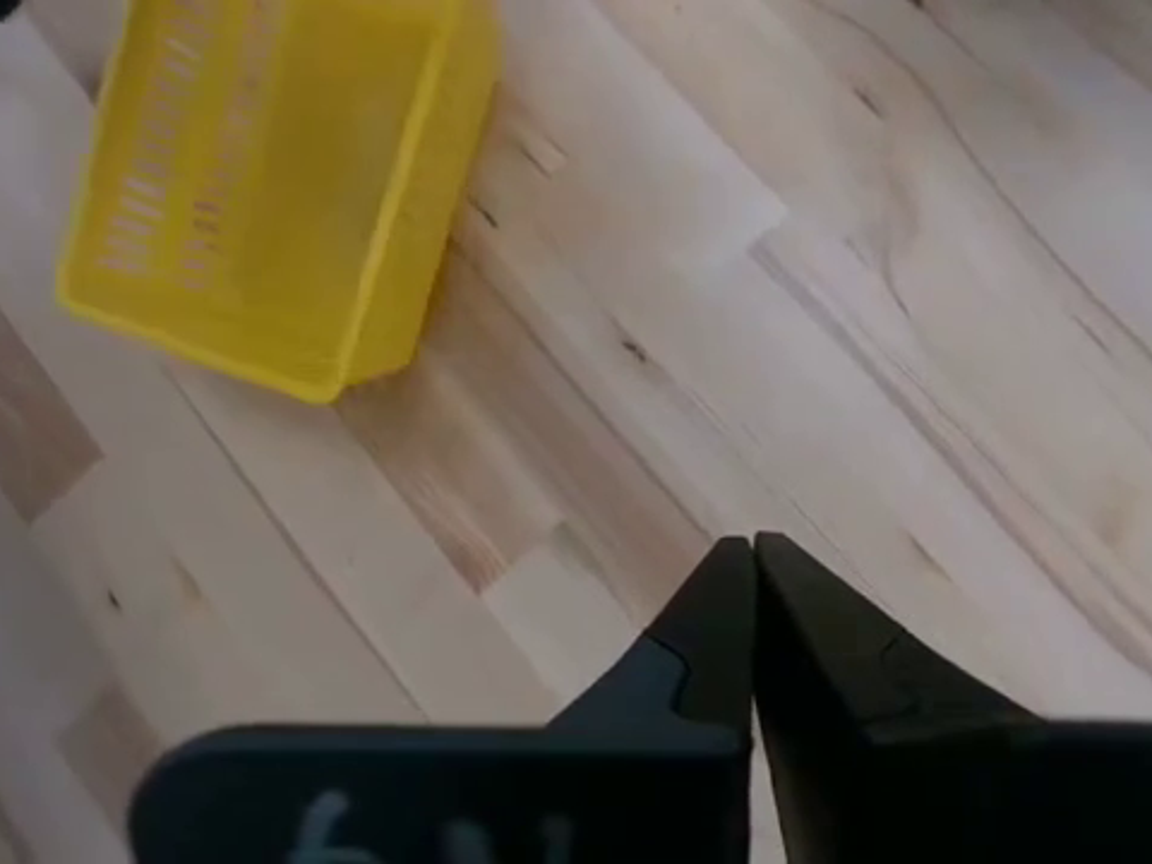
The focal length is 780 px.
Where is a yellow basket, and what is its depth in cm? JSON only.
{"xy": [294, 109], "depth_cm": 30.6}
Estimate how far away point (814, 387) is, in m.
0.268
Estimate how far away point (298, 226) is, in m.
0.303
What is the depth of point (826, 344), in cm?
26.8
